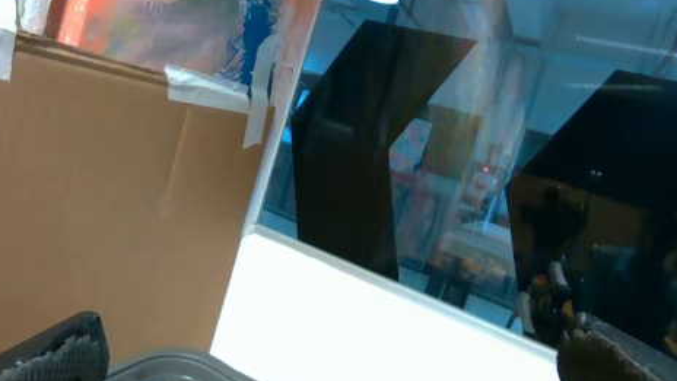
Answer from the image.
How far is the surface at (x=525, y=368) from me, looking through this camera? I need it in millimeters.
729

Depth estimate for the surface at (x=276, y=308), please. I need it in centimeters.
85.6

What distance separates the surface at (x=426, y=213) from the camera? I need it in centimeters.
78.1

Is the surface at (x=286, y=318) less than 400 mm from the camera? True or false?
false

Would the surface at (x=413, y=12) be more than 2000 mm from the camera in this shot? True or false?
false

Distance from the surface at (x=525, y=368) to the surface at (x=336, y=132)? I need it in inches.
18.9

